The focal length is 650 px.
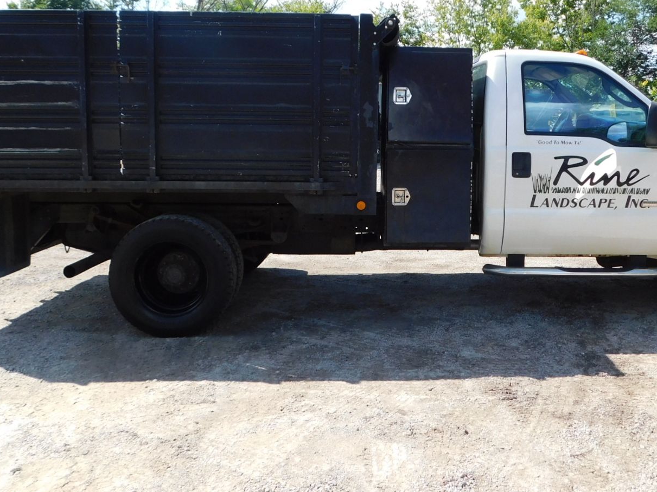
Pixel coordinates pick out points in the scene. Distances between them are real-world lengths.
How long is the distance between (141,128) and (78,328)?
1874 millimetres

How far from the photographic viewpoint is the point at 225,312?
6.05 metres

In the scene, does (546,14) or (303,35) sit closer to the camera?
(303,35)

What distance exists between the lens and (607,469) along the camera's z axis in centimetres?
329

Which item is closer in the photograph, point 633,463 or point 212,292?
point 633,463

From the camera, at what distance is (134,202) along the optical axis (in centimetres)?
551

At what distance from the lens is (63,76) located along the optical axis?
499cm

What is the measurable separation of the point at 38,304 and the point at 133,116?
250 cm

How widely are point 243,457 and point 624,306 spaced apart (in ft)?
13.3

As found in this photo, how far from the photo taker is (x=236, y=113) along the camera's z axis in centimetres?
498

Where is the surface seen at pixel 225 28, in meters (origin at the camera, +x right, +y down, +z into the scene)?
(-0.77, -1.65, 4.88)

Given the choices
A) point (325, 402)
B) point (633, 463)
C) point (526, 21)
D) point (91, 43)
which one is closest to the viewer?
point (633, 463)

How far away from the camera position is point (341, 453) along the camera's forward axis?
11.7 ft

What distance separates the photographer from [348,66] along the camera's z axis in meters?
4.87

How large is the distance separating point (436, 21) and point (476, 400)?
47.5m

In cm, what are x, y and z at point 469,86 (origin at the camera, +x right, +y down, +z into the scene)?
(113, -129, 505)

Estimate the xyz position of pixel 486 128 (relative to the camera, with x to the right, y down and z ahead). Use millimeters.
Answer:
(1303, -966, 5164)

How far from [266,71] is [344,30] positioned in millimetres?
674

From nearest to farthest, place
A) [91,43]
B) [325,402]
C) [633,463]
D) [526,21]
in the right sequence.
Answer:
[633,463] < [325,402] < [91,43] < [526,21]

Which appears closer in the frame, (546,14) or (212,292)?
(212,292)

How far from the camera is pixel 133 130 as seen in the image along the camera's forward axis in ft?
16.5

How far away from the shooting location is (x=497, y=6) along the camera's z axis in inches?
1753

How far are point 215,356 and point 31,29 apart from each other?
2783mm
